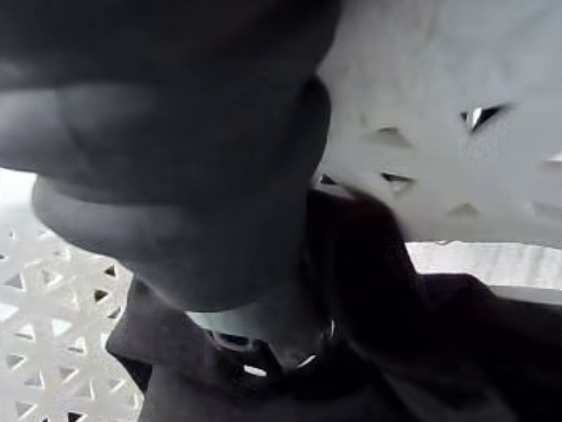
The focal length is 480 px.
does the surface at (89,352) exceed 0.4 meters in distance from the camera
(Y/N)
N
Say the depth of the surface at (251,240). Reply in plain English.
The depth is 0.069 meters.
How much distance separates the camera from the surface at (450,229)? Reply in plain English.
0.078 meters from the camera.
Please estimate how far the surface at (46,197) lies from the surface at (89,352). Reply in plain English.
Best guess: 0.113 meters.
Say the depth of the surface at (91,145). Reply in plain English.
That's 0.055 meters.
